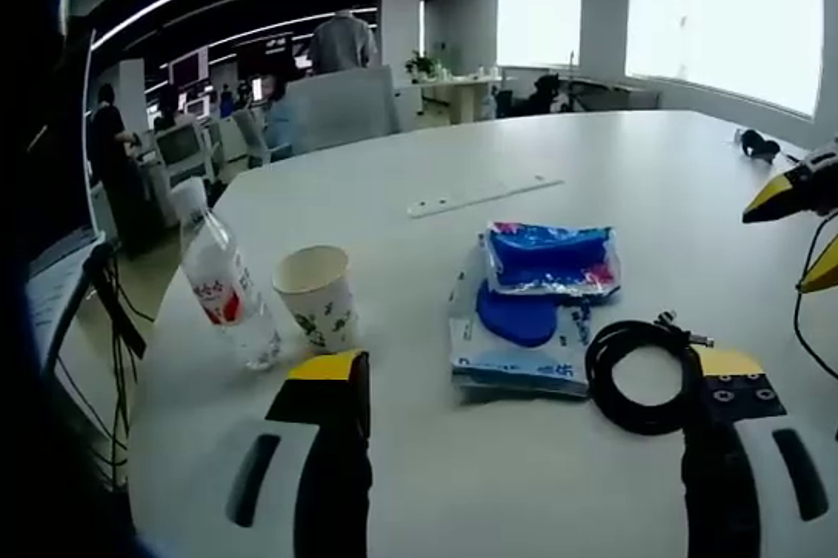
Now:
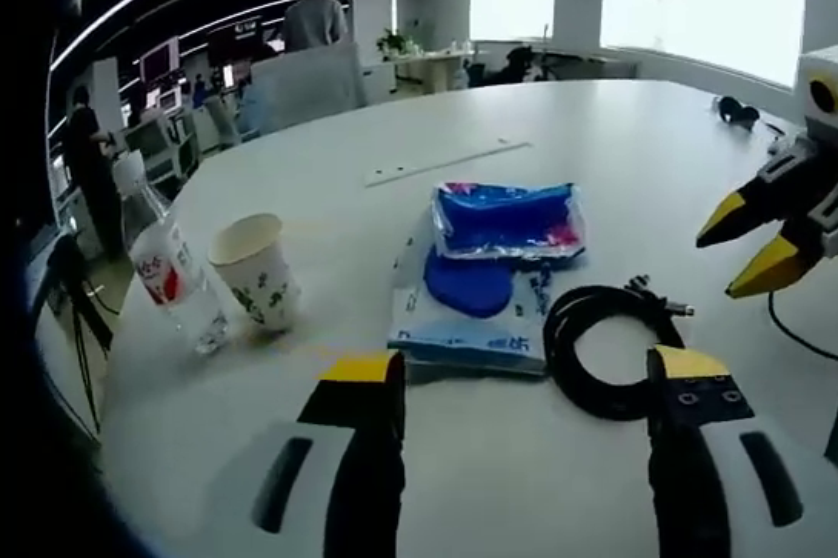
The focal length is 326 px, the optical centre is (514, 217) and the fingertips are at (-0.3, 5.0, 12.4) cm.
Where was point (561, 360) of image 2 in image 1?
[601, 384]
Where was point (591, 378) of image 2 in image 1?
[626, 400]
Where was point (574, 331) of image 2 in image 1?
[611, 359]
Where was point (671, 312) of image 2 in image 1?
[694, 343]
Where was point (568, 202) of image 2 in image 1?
[605, 244]
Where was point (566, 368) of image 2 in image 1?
[605, 391]
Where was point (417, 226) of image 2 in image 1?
[467, 261]
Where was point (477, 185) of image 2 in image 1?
[522, 225]
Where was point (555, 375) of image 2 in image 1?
[595, 397]
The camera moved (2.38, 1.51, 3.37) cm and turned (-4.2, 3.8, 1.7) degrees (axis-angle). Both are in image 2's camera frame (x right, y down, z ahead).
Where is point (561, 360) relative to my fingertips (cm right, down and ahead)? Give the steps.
In image 1: (601, 384)
Lens distortion: too large to triangulate
Depth ≈ 19.4 cm
Right of the camera ≈ 3.0 cm
Down from the camera ≈ 9.2 cm
Offset = (right, down, depth) - fingertips = (3.0, 9.2, 19.4) - (-0.3, 5.0, 12.4) = (3.3, 4.2, 7.0) cm
Between the fingers? no
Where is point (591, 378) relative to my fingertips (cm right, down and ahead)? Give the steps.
In image 1: (626, 400)
Lens distortion: too large to triangulate
Depth ≈ 18.4 cm
Right of the camera ≈ 4.8 cm
Down from the camera ≈ 10.2 cm
Offset = (right, down, depth) - fingertips = (4.8, 10.2, 18.4) - (-0.3, 5.0, 12.4) = (5.1, 5.2, 6.0) cm
Between the fingers? no
